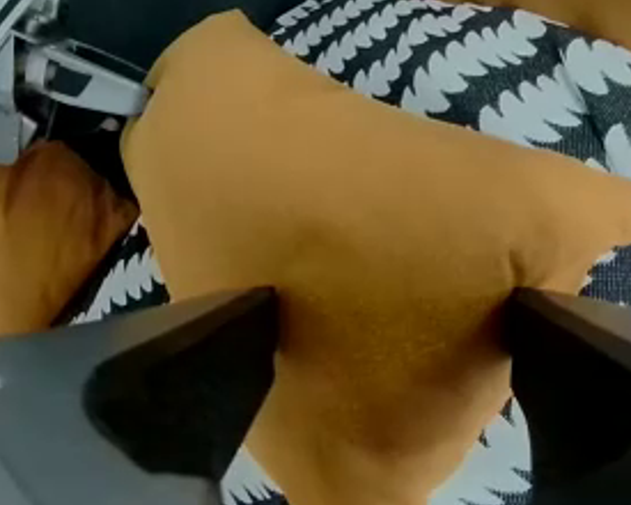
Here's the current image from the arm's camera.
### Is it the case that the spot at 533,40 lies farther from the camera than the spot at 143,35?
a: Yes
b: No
b

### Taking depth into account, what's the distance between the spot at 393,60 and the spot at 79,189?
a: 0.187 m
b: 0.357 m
b

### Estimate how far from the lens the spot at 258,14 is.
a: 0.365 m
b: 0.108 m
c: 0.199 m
a

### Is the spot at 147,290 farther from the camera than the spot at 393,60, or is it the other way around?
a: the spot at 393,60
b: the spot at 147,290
b

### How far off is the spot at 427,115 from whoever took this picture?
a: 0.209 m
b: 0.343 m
a

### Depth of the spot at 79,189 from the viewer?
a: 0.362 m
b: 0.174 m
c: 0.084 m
a

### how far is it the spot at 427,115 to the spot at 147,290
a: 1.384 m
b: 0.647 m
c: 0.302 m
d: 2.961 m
c

